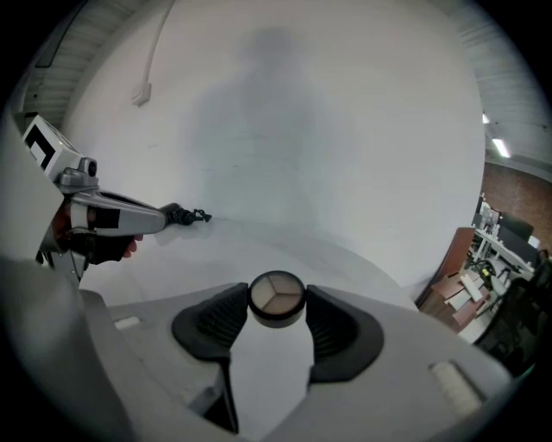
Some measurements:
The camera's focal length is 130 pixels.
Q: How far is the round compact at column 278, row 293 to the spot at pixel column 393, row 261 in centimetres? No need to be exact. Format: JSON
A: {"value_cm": 69}
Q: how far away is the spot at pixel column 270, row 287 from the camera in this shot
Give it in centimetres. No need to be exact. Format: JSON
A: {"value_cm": 10}
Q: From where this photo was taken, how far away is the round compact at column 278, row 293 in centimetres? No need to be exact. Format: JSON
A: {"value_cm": 10}
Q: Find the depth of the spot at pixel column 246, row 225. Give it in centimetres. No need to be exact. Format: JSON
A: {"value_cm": 41}
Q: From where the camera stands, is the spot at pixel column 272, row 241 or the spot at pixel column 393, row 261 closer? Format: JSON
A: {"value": "spot at pixel column 272, row 241"}
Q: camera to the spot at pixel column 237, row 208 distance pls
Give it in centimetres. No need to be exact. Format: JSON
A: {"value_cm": 44}
